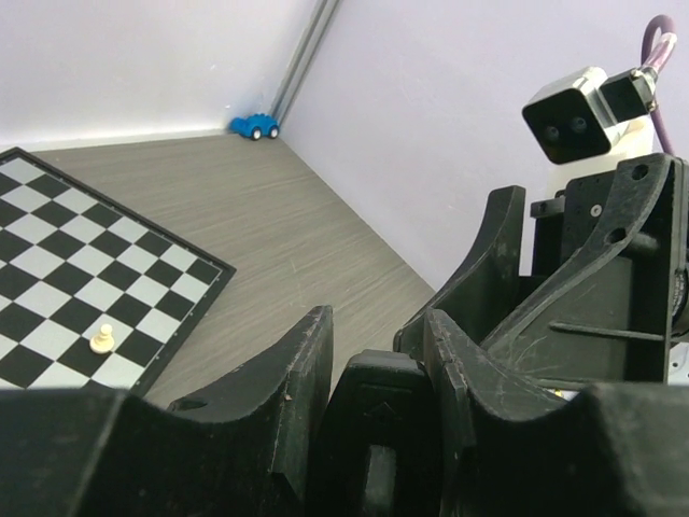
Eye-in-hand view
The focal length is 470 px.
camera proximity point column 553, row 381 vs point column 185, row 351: Point column 553, row 381.
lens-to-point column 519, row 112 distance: 73.7 cm.
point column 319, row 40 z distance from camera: 91.5 cm.
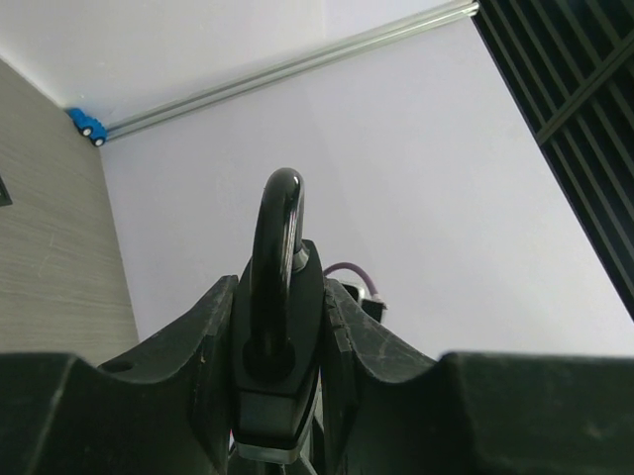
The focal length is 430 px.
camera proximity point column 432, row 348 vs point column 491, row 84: Point column 432, row 348.
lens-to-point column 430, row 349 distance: 84.4 cm.
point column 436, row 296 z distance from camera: 86.9 cm.
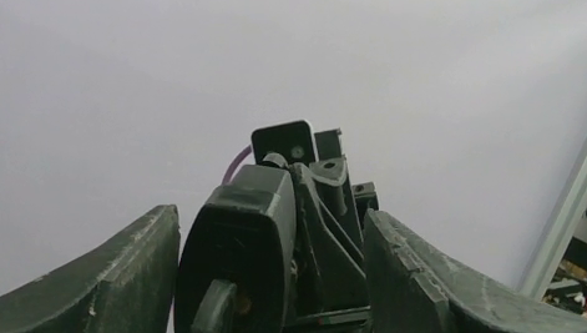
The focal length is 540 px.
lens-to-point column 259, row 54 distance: 82.3 cm.
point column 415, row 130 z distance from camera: 80.5 cm.
